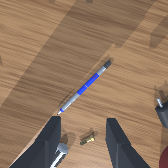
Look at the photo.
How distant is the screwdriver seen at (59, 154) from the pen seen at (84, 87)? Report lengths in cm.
approx. 11.7 centimeters

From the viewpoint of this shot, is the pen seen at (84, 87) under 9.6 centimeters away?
no

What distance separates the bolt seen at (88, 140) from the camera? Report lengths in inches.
approx. 8.5 inches

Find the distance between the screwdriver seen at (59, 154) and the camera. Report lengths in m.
approx. 0.203 meters

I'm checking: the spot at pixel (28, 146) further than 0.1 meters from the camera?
yes

